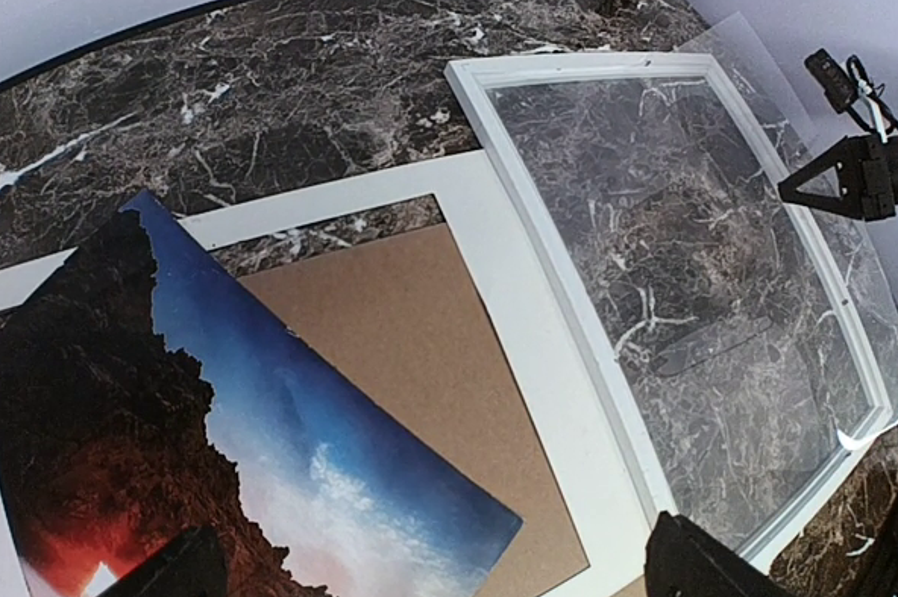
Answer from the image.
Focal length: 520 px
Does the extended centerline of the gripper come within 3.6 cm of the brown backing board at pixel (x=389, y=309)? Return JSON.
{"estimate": false}
